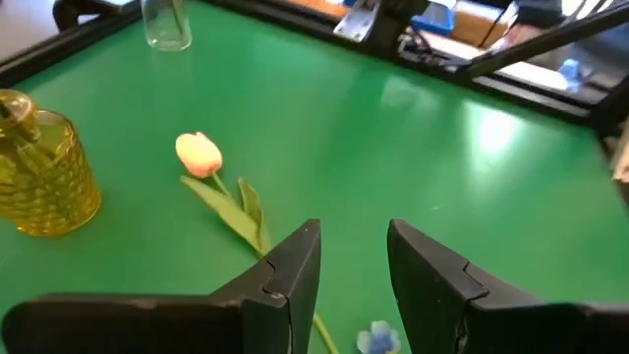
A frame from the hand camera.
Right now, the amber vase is 220 mm from the gripper tips.
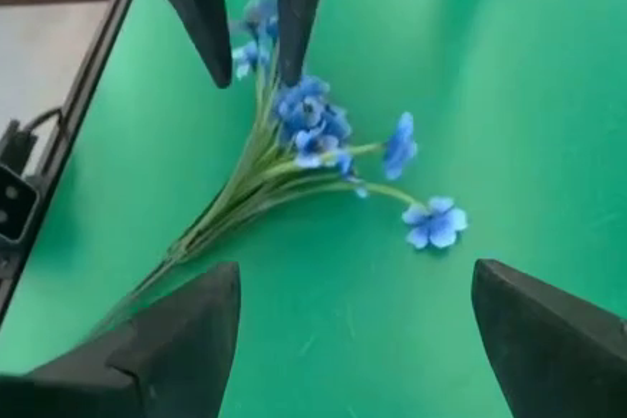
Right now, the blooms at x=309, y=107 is 208 mm from the gripper tips.
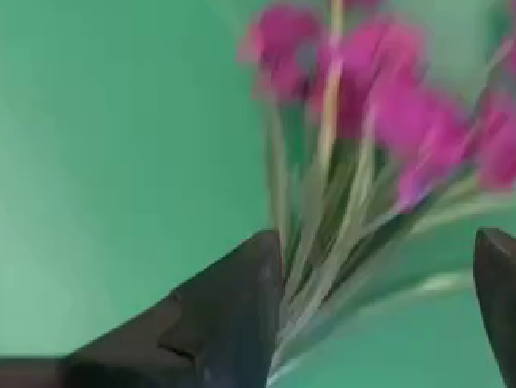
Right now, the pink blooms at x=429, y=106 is 96 mm from the gripper tips.
